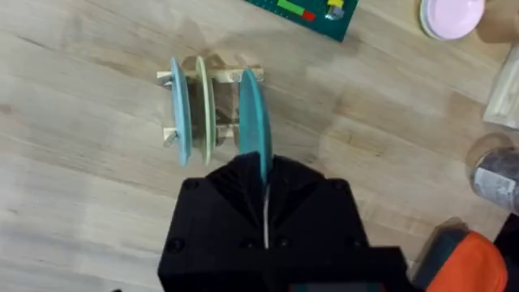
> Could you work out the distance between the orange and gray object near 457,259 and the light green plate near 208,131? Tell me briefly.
Just about 17.2 inches.
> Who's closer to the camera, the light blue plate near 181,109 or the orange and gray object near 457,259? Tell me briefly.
The light blue plate is nearer.
